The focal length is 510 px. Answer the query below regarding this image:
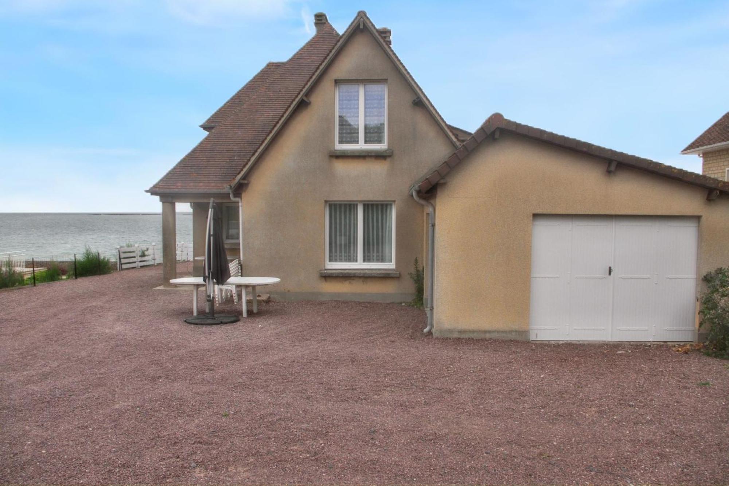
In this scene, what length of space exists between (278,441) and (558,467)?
2.55 meters

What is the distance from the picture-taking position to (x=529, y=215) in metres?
8.92

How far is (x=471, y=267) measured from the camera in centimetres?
902

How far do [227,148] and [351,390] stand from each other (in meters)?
11.1

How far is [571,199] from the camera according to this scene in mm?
8859

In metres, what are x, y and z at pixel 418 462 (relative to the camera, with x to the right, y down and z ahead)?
(0.48, 1.93, 4.51)

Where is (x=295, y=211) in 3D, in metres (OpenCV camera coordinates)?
(-1.80, -0.82, 13.29)

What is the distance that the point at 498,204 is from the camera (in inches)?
352

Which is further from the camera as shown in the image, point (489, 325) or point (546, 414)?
point (489, 325)

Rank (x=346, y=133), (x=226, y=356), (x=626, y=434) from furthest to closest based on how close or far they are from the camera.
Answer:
1. (x=346, y=133)
2. (x=226, y=356)
3. (x=626, y=434)

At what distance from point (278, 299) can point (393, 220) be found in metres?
3.67

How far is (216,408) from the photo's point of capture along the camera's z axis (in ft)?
18.9

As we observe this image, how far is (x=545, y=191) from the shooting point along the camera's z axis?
888 cm

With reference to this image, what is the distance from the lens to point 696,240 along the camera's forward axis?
8969 millimetres

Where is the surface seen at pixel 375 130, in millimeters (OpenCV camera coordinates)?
(300, -2932, 13391)

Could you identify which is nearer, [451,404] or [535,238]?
[451,404]

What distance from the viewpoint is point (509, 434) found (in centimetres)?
513

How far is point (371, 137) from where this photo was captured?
44.0 ft

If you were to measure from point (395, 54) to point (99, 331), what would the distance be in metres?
9.20

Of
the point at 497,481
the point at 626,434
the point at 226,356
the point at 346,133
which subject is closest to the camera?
the point at 497,481

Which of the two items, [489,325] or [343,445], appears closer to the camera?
[343,445]

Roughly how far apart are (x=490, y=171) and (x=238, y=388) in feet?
17.9

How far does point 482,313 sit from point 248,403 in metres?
4.66
